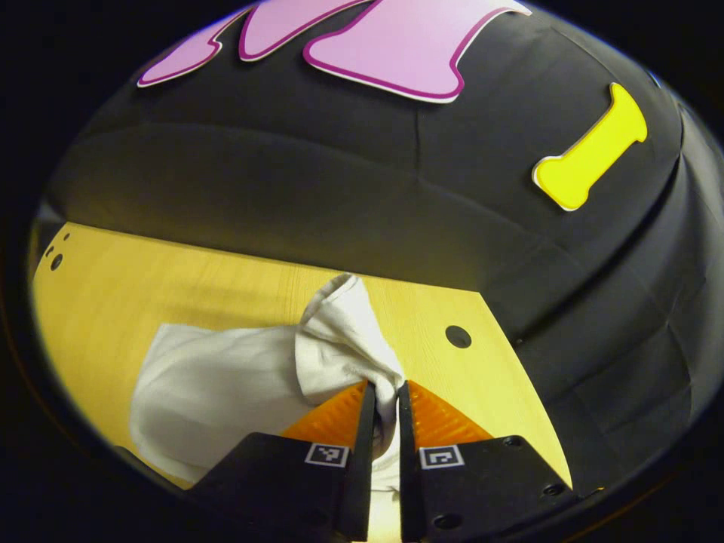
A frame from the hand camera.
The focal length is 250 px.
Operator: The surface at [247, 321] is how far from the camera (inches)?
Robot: About 11.5 inches.
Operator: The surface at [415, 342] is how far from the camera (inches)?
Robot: About 13.5 inches.
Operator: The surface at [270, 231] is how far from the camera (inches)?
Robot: About 12.3 inches.
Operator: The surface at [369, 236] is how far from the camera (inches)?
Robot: About 12.8 inches.
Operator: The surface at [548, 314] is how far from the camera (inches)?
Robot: About 18.4 inches.
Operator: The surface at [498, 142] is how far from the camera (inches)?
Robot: About 7.3 inches.
